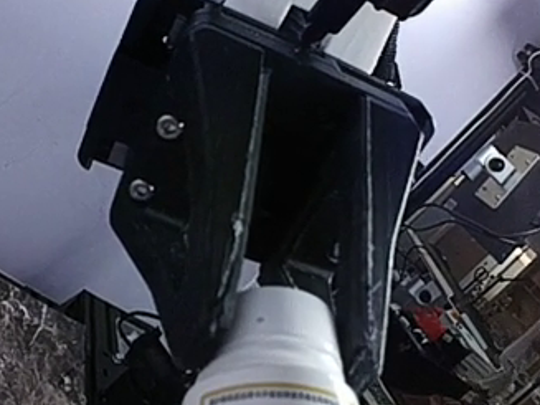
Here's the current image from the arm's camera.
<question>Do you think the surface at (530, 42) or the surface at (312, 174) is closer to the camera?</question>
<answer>The surface at (312, 174).</answer>
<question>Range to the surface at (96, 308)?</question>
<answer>Approx. 81.1 centimetres.</answer>
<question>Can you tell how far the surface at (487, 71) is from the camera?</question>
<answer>Approx. 81.1 centimetres.</answer>
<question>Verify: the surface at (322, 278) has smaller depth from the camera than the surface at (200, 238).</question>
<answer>No.</answer>
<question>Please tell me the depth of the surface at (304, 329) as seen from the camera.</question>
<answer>Approx. 10.4 centimetres.</answer>
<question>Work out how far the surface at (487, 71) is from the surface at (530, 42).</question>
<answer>Approx. 9.2 centimetres.</answer>
